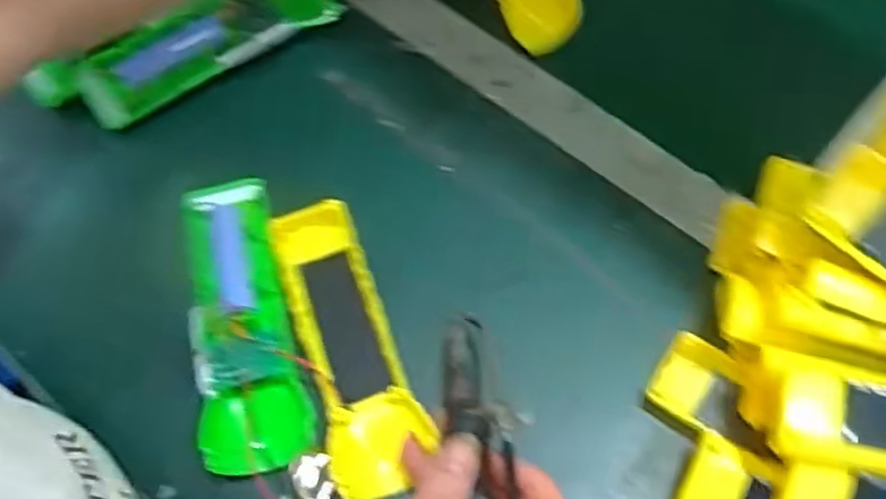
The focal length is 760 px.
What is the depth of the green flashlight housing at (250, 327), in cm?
40.9
